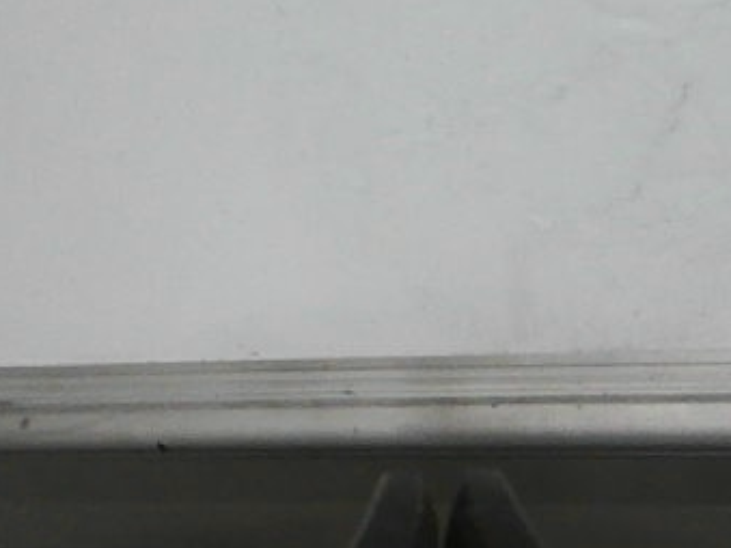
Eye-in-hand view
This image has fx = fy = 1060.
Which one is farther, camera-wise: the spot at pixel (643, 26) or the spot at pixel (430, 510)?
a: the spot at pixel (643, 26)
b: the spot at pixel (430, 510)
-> a
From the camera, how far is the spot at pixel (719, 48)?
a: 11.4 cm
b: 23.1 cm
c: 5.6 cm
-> b
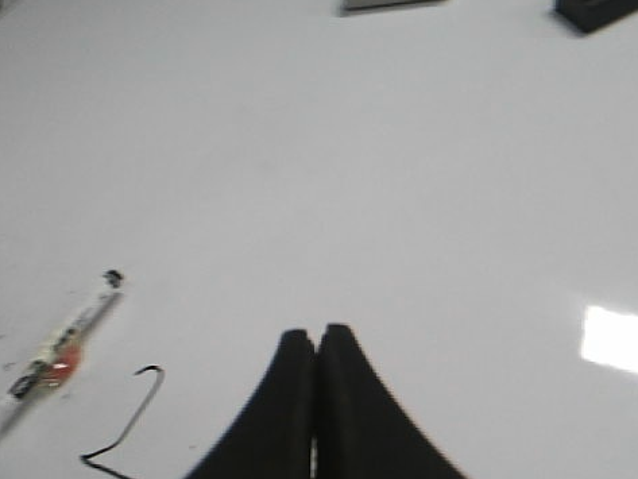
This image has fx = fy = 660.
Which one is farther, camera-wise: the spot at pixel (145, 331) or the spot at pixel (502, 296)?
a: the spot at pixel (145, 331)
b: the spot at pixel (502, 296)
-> a
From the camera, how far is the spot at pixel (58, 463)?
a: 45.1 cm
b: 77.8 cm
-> a
